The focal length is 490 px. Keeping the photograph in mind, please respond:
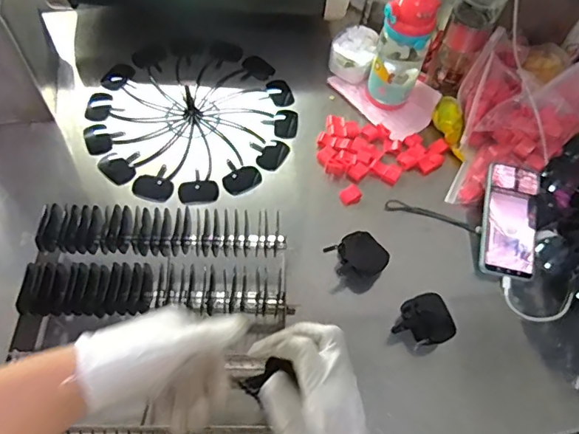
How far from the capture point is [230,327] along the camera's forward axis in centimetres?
37.1

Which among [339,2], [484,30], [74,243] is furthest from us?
[339,2]

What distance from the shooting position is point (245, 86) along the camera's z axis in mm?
851

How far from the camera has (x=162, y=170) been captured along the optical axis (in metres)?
0.745

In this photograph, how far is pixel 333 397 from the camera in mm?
371

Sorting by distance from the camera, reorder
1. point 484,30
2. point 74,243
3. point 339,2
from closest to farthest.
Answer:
point 74,243 → point 484,30 → point 339,2

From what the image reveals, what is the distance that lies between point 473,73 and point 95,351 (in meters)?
0.673

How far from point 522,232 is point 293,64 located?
1.549 feet

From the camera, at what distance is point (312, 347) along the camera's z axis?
391mm

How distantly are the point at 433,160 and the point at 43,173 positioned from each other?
0.593 metres

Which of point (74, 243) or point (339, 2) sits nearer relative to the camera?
point (74, 243)

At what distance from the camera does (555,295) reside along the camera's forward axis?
0.685 metres

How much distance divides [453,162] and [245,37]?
1.356ft

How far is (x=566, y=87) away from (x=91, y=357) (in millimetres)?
756

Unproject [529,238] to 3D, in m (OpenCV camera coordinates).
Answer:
(0.334, 0.029, 0.688)

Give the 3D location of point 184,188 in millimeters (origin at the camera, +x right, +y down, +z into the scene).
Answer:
(-155, -42, 730)

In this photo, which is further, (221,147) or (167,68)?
(167,68)

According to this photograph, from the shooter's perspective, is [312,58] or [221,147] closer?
[221,147]

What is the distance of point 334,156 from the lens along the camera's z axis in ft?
2.492

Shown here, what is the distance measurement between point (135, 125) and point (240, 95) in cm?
18.0

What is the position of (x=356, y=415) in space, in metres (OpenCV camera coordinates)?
(0.052, 0.153, 0.382)

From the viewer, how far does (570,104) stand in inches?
29.92

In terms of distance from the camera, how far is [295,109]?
2.705ft
